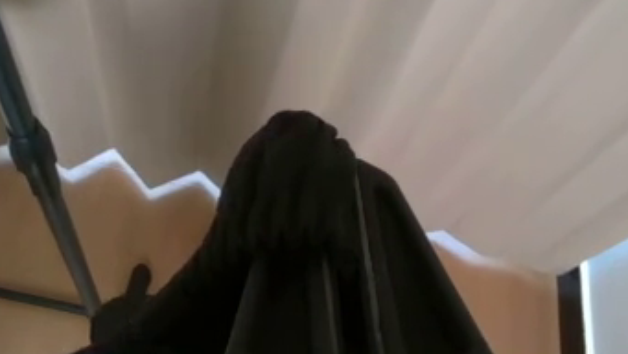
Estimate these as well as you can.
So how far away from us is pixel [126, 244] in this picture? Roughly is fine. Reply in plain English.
It's 49 inches away.
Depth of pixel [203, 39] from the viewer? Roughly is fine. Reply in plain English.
Its depth is about 35 inches.
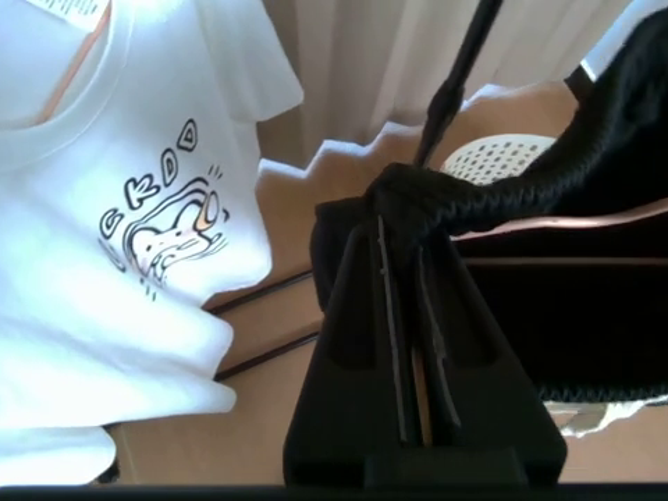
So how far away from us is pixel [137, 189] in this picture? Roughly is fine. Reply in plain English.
It's 16 inches away.
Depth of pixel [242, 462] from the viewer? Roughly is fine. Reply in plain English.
Its depth is about 44 inches.
